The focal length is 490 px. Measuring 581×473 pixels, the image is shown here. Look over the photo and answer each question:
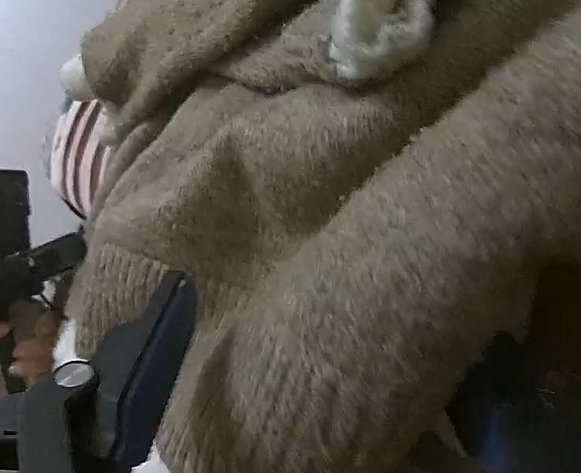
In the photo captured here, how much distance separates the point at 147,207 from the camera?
165mm

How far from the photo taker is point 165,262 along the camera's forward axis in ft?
0.509

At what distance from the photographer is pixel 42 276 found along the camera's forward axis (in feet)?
0.938

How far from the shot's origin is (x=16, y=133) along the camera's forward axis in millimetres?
2035

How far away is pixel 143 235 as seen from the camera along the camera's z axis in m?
0.161

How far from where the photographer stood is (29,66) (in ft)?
6.597

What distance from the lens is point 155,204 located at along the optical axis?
0.162m

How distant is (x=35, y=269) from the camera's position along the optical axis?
0.926 ft
